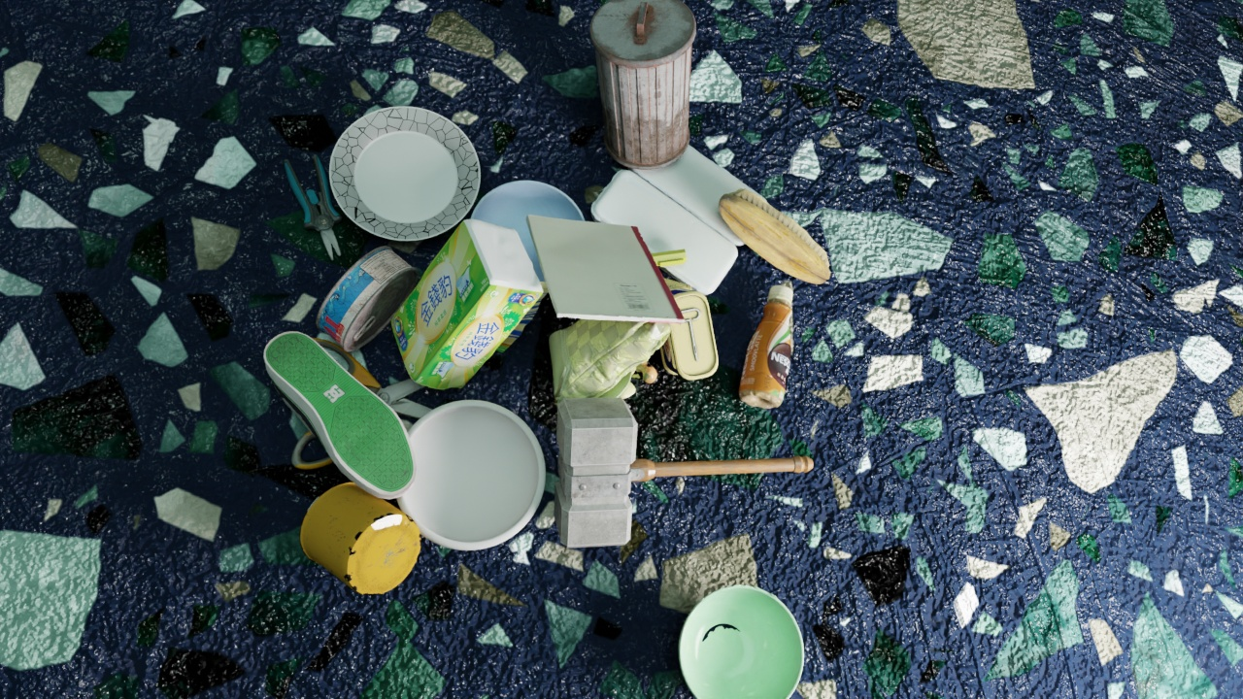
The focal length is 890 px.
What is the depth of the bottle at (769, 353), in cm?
119.5
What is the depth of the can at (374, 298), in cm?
107.3
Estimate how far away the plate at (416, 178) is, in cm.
115.4
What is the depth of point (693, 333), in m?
1.110
